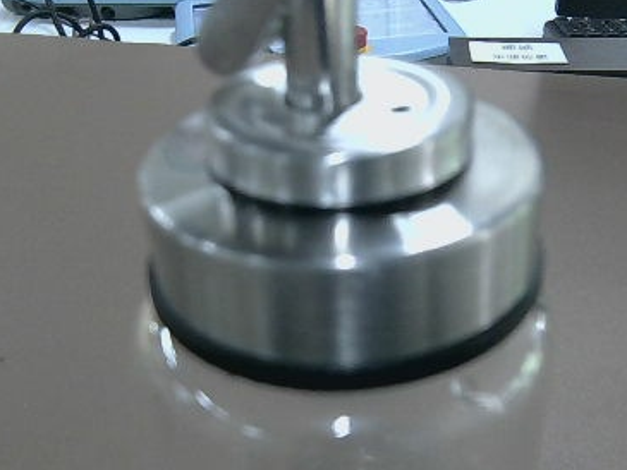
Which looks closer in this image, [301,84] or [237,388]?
[301,84]

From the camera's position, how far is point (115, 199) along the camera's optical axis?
0.42 metres

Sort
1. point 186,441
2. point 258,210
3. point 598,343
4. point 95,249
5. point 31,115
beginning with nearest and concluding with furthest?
1. point 258,210
2. point 186,441
3. point 598,343
4. point 95,249
5. point 31,115

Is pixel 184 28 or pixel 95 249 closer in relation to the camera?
pixel 95 249

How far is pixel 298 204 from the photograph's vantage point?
0.09 meters

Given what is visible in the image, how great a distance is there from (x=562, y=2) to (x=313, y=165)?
0.52 m

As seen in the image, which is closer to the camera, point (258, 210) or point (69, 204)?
point (258, 210)

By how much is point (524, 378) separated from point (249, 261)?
23.4cm

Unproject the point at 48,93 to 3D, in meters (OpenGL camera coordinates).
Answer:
(-0.175, 0.094, -0.544)

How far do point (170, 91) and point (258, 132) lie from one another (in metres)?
0.47

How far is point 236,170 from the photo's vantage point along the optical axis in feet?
0.29

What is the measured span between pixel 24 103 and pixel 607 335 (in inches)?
15.57

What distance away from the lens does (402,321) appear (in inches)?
3.49

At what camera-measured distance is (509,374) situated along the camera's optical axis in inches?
11.71

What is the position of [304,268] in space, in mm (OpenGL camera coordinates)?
(-1, -4, -84)

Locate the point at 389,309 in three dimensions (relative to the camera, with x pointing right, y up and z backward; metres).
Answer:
(0.008, -0.008, -0.087)

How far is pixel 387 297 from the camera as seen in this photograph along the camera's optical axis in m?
0.09

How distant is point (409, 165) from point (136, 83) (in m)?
0.49

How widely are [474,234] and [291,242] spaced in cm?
11.2

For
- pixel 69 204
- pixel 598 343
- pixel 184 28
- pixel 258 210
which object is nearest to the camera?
pixel 258 210

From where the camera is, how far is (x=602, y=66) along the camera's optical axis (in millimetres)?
651

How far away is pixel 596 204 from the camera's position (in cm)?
39.7

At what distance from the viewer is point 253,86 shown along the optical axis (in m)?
0.10
